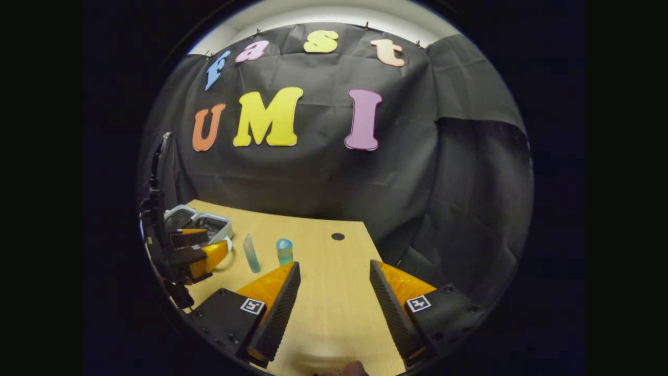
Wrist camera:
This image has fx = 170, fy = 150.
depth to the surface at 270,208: 77.9 cm.
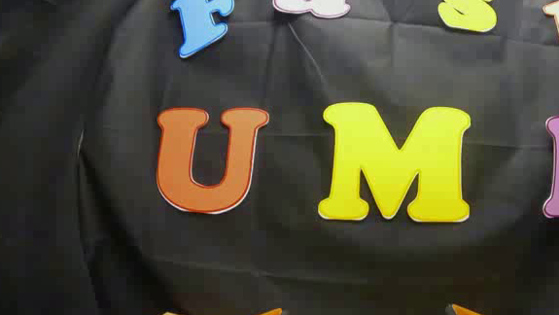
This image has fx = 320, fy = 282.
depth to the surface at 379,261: 63.2 cm.
